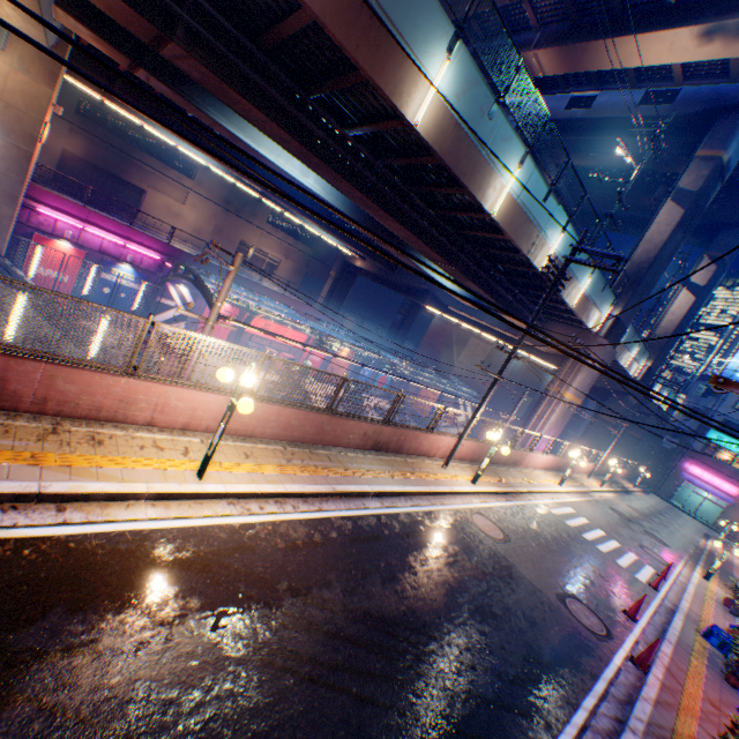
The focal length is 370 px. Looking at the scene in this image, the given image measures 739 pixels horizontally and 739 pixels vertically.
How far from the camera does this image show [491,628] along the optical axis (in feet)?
24.5

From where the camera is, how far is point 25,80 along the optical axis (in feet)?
55.0

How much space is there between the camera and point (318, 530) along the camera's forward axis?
764cm

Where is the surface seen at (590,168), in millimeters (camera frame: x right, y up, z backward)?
(20309, 18507, -33938)

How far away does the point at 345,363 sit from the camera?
4106cm

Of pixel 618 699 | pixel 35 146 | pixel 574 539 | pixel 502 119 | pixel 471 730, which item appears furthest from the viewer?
pixel 35 146

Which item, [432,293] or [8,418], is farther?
[432,293]

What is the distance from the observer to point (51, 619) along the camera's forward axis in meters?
4.04

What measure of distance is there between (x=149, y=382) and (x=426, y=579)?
276 inches

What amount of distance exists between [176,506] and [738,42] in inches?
1162

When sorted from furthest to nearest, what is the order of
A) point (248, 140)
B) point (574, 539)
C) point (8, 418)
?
point (248, 140) > point (574, 539) > point (8, 418)

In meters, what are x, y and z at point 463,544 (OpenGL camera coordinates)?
(2.58, -4.79, -10.12)

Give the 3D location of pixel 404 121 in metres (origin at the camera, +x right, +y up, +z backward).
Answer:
(1.01, 7.10, -10.59)

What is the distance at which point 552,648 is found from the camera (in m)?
7.86

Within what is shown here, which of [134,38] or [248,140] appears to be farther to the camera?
[248,140]

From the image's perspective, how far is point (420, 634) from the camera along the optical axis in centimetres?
643

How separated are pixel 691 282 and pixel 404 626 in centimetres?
4083

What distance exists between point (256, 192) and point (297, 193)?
560cm

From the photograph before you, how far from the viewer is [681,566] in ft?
63.9

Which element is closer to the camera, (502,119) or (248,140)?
(502,119)

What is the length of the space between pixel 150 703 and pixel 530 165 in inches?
683

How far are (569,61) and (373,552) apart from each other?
30.3 meters

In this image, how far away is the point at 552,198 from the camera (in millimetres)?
15711
